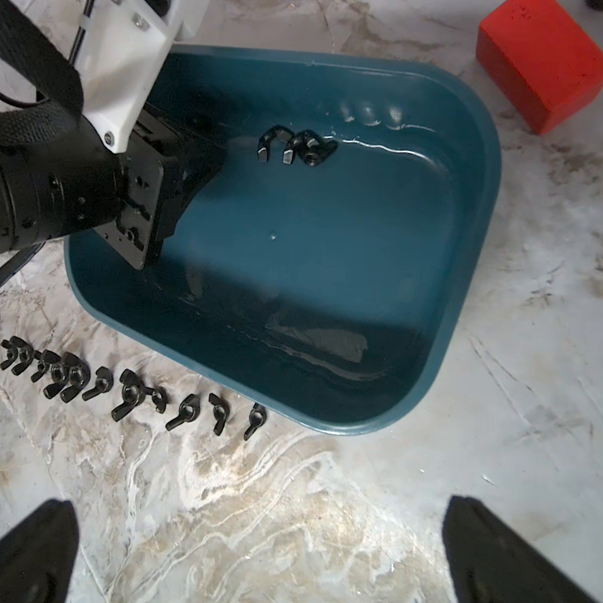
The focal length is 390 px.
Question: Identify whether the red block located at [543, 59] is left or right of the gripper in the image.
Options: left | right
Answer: right

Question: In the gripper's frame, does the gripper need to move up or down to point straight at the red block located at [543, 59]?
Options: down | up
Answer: up

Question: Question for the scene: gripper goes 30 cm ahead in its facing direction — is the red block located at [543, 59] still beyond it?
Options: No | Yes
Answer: No

